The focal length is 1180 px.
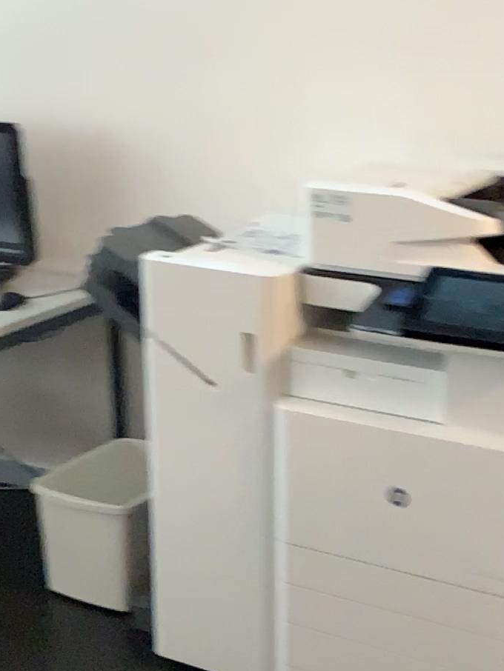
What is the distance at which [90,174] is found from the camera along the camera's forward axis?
346cm

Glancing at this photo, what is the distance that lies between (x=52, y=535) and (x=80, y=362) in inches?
21.5

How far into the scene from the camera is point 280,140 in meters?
3.11

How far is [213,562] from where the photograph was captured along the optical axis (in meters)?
2.65

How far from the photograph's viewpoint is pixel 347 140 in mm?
3001

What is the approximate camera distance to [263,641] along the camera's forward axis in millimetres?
2632

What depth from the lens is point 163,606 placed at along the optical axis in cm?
283

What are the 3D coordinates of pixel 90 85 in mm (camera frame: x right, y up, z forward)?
(-449, 702, 3379)

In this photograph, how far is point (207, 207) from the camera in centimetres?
326

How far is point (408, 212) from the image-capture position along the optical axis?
2.32 m

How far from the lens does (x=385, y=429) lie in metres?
2.26

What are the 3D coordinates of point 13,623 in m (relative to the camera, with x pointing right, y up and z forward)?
(-0.61, -0.74, 3.04)

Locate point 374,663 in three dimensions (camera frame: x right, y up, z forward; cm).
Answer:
(26, -69, 244)
